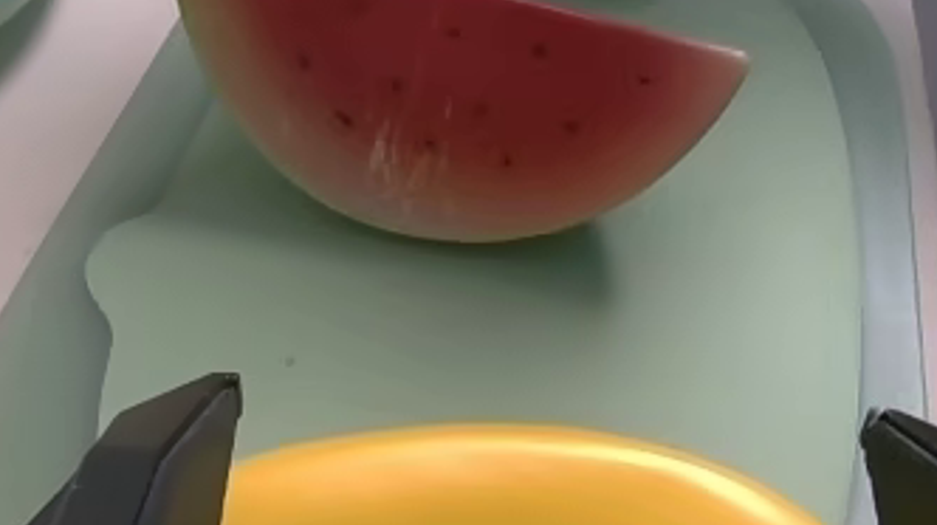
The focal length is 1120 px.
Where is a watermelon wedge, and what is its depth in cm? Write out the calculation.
Location: (438, 108)
Opposite edges: (193, 45), (668, 168)
Apparent span = sqrt((668 - 193)**2 + (168 - 45)**2) = 491 px
Actual span ~ 11.1 cm
Distance = focal length * actual span / apparent span = 1120 * 11.1 / 491 = 25.3 cm
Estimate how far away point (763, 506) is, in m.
0.206
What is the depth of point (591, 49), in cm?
24.1
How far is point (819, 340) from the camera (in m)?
0.275
